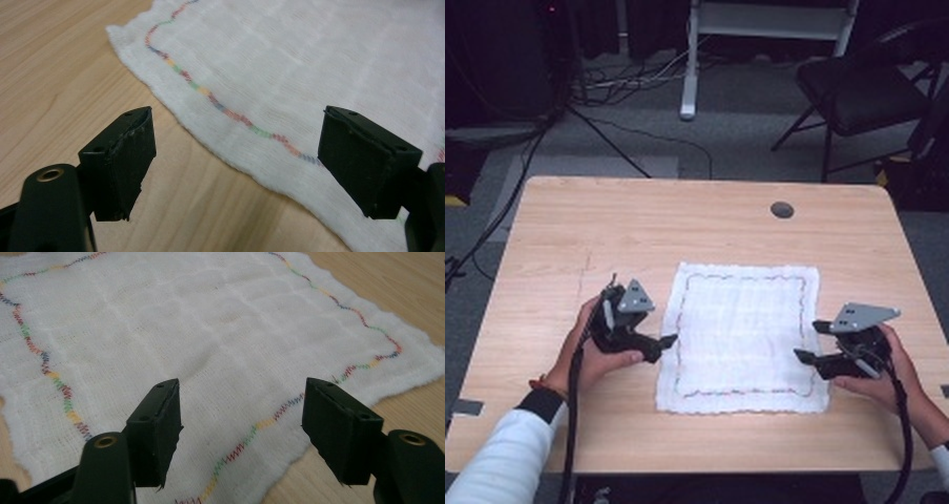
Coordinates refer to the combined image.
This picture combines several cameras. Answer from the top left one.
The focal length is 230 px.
Question: Measure the white cloth @ (316, 68) to the spot at pixel (336, 114), straight line. Use centimetres. Digits only.
Answer: 10.9

Question: Measure the spot at pixel (237, 132) to the spot at pixel (276, 81), straight line. Use centimetres. Digits only.
Answer: 5.4

Question: Measure the spot at pixel (118, 71) to the spot at pixel (239, 227), straight line. Use centimetres. Digits only.
Answer: 14.8

Question: Measure the spot at pixel (110, 11) to the spot at pixel (25, 148), straight line. Use centimetres. Digits only.
Answer: 14.7

Question: What's farther from the viewpoint: the spot at pixel (336, 114) or the spot at pixel (118, 71)?
Answer: spot at pixel (118, 71)

Question: Which object has the greater depth, the spot at pixel (110, 11) or the spot at pixel (276, 81)?
Answer: spot at pixel (110, 11)

Question: What's the camera's distance to the white cloth @ (316, 68) in centimetres? Digits only.
Answer: 17.9

Question: From this vantage point, how far off is the spot at pixel (239, 227) in centimetres? Digits only.
Answer: 12.5

